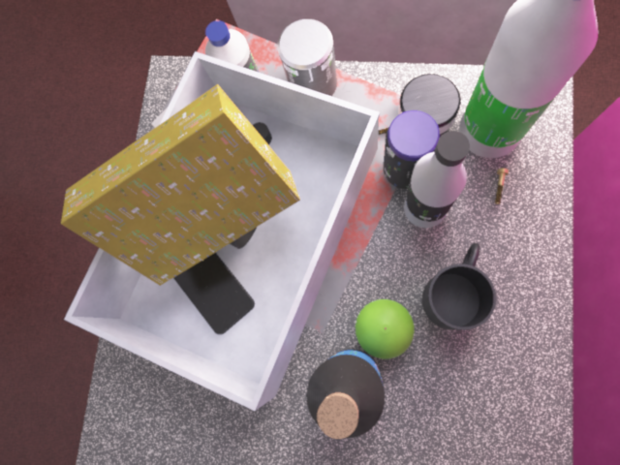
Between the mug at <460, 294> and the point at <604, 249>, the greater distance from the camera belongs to the point at <604, 249>.
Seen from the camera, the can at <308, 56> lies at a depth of 625 mm.
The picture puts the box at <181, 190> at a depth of 515 mm.
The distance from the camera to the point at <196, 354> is 671 mm.
